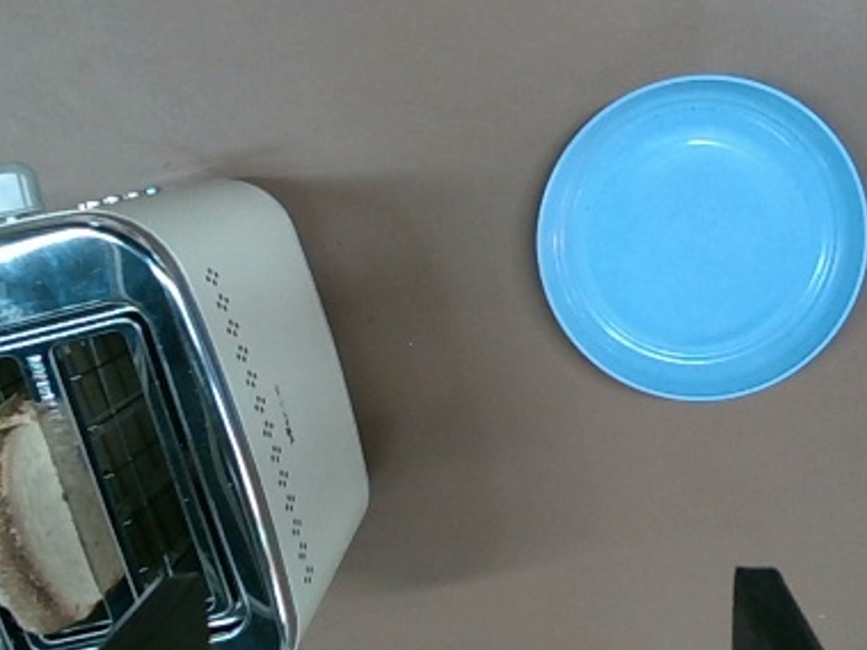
(1) Suppose a hand presses on the camera-view left side of the toaster near (156, 312) and shoves it sideways; will the toaster near (156, 312) go away from the gripper or toward the gripper?
Solution: toward the gripper
(2) Shifting the gripper to the camera's left: is that moving closer to the toaster near (156, 312)?
Solution: yes
